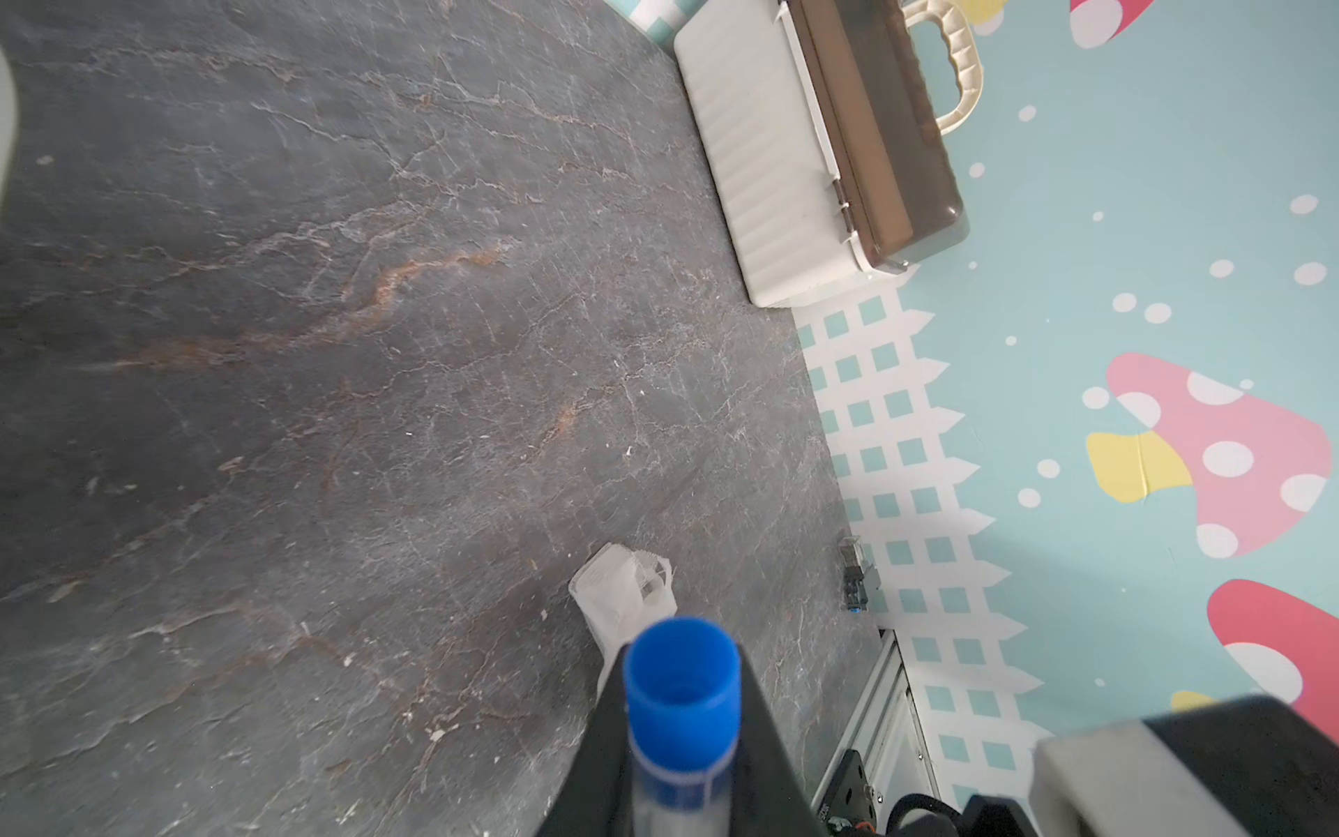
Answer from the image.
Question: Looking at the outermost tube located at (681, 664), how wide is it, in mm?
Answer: About 16 mm.

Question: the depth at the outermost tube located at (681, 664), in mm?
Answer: About 70 mm.

